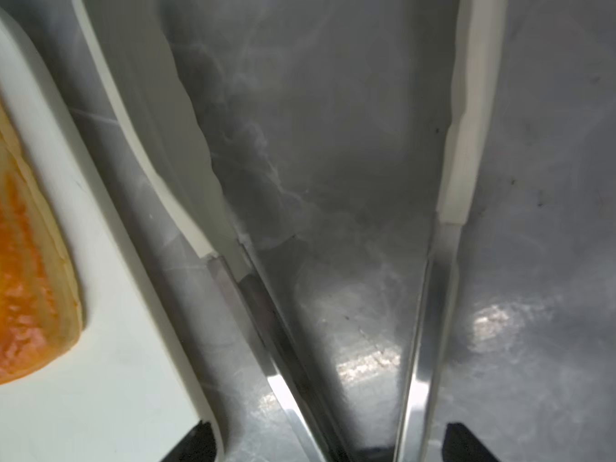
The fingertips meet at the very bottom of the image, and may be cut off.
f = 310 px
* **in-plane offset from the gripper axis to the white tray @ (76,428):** Left by 13.3 centimeters, down by 6.0 centimeters
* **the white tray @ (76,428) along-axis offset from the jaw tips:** 4.9 centimeters
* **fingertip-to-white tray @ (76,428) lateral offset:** Left by 13.3 centimeters
